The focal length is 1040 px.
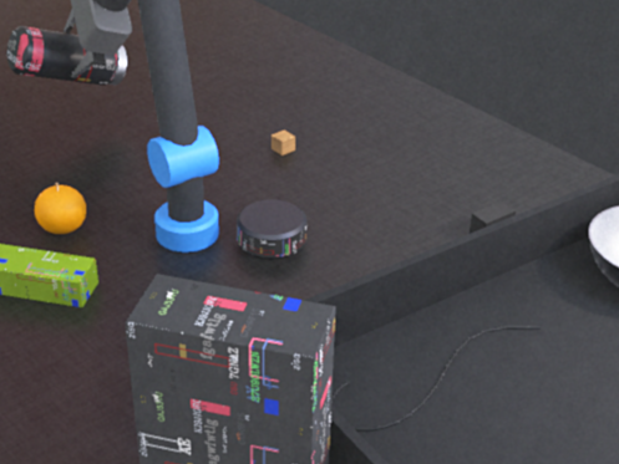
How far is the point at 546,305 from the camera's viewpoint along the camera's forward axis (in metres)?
1.18

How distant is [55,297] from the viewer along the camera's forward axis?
3.829ft

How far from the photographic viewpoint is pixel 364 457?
0.90 m

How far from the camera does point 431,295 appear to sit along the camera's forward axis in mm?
1169

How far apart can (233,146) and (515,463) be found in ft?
2.18

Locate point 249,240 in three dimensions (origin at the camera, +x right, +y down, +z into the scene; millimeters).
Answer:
(-71, 10, 1239)

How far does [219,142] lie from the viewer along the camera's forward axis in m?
1.48

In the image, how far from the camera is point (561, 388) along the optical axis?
106.8 cm

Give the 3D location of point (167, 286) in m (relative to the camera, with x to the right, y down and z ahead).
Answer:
(-0.115, 0.044, 0.848)

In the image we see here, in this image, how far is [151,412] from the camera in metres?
0.86

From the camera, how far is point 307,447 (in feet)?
2.74

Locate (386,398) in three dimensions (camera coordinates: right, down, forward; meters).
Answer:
(0.078, 0.169, 1.052)

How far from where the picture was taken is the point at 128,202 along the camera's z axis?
1.34 meters
